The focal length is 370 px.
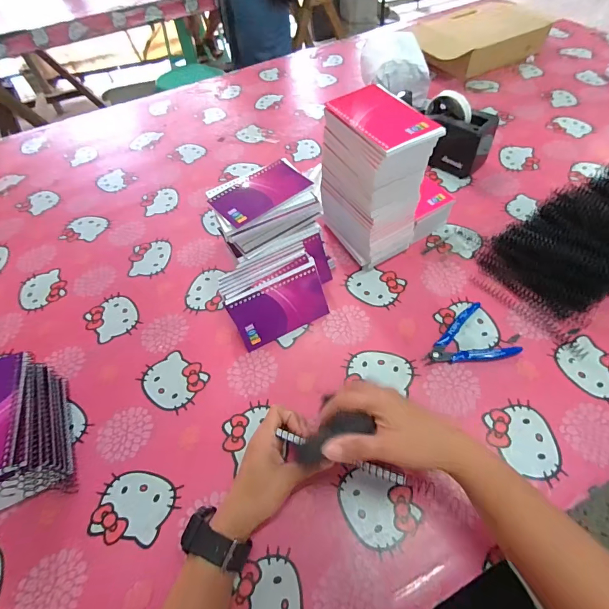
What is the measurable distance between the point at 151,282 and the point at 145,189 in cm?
26.1

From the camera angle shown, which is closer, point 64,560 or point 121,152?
point 64,560

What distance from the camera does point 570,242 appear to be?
514mm

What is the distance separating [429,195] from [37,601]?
2.214 feet

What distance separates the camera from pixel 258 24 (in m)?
1.593

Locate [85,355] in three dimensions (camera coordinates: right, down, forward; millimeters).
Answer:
(-316, 73, 539)

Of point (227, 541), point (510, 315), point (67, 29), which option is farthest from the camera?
point (67, 29)

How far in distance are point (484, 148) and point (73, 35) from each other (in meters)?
1.768

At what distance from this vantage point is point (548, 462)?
0.408 metres

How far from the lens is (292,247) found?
0.526 m

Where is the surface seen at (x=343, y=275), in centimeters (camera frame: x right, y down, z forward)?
(6.2, -4.6, 57.8)

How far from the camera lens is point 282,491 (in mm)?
356

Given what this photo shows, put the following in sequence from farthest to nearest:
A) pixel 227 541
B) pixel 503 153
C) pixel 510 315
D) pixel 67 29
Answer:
pixel 67 29 > pixel 503 153 > pixel 510 315 > pixel 227 541

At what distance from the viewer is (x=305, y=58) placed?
110.6 cm

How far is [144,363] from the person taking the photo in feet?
1.710

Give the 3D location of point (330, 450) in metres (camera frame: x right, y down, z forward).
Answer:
(0.022, 0.122, 0.312)

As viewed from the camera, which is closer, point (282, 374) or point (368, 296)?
point (282, 374)

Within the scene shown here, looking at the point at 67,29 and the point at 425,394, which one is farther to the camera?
the point at 67,29

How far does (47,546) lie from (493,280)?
643mm

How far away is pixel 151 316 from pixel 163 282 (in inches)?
2.59

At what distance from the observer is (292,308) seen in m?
0.517

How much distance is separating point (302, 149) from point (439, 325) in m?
0.502

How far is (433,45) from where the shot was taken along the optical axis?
86.9 cm
